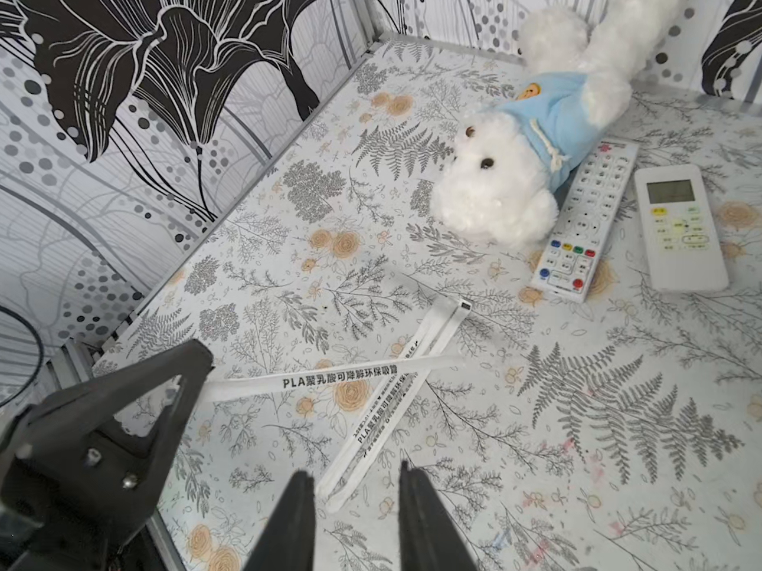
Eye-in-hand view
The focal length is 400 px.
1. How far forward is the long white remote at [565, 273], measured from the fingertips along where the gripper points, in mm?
It's 282 mm.
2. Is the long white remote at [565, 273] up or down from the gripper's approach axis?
Move the gripper down.
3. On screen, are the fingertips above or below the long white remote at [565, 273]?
The fingertips appear below the long white remote at [565, 273] in the picture.
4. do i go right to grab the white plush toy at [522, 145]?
Yes.
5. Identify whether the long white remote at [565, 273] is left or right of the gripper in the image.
It's right for the long white remote at [565, 273].
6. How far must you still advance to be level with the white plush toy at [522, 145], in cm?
Close to 32.8 cm.
